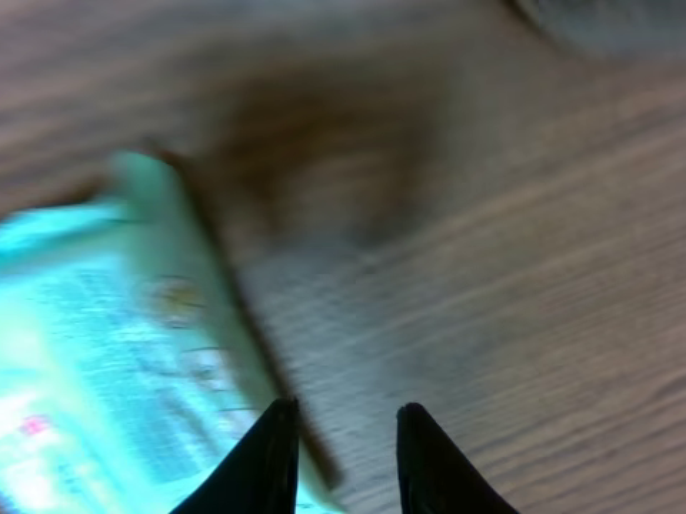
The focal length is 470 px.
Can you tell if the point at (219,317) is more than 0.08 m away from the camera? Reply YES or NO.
YES.
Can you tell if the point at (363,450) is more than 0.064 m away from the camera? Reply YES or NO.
YES.
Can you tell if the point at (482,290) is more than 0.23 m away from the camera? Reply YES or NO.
NO.
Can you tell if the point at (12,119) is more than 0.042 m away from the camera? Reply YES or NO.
YES.
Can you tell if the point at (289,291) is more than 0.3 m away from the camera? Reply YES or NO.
NO.
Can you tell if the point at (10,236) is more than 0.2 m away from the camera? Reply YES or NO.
NO.
